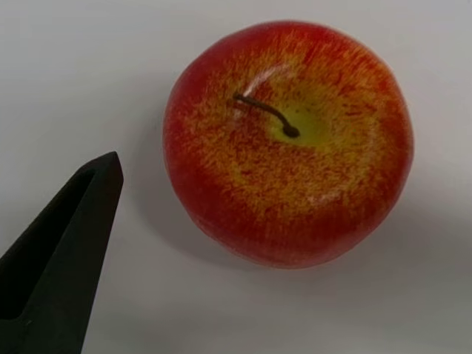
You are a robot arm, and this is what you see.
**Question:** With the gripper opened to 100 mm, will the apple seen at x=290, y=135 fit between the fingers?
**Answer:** yes

